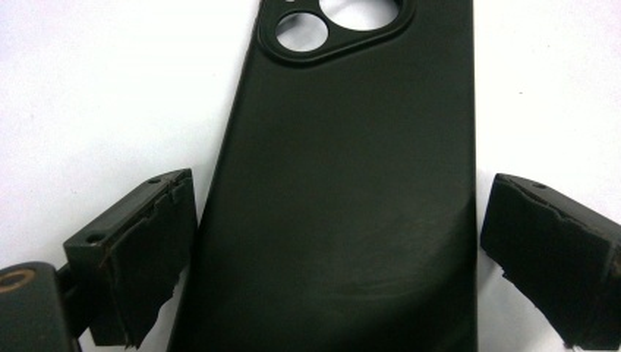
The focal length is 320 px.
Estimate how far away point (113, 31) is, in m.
0.121
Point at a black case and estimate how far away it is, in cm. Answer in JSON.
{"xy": [333, 270], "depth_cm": 8.0}
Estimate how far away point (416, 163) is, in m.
0.087
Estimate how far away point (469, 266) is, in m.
0.080
